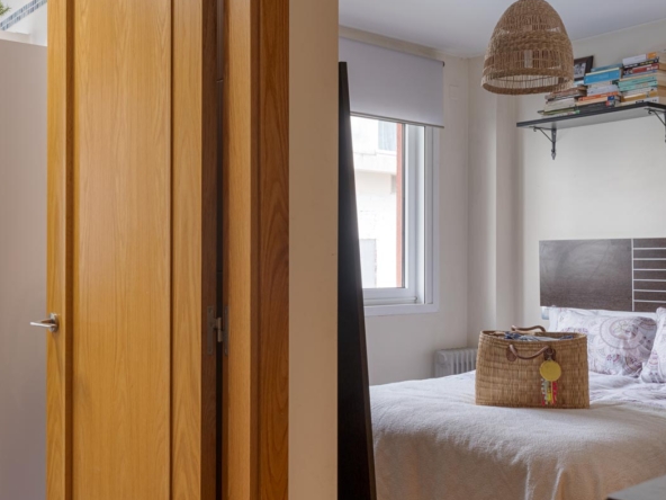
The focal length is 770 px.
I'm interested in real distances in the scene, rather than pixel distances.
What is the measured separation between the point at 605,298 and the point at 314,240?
341cm

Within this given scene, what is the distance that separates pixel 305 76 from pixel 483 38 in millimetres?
3574

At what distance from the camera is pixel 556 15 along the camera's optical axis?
3.21 metres

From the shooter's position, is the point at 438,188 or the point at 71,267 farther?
the point at 438,188

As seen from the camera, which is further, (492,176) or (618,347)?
(492,176)

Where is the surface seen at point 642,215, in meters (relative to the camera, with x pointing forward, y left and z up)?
(4.51, -1.78, 0.20)

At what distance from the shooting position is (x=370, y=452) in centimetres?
186

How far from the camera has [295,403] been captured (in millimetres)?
1631

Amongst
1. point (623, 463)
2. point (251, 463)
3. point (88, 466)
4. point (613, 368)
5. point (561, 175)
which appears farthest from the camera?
point (561, 175)

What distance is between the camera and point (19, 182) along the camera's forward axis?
2518mm

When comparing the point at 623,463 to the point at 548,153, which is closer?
the point at 623,463

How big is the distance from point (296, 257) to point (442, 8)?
3.09 meters

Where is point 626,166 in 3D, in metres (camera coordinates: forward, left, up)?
(4.61, -1.72, 0.49)

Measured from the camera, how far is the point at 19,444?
8.15 feet

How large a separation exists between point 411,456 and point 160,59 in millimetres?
1867

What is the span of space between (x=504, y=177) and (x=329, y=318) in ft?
12.3

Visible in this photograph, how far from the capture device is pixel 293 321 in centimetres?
164

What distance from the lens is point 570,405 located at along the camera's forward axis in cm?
303

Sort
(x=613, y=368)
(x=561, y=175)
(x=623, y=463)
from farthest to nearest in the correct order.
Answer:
(x=561, y=175) > (x=613, y=368) > (x=623, y=463)

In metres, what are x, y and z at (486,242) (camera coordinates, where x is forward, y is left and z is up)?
(5.26, -1.04, 0.05)

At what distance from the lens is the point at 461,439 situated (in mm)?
2816

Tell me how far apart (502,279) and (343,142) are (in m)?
3.51

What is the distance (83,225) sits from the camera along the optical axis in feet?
6.96
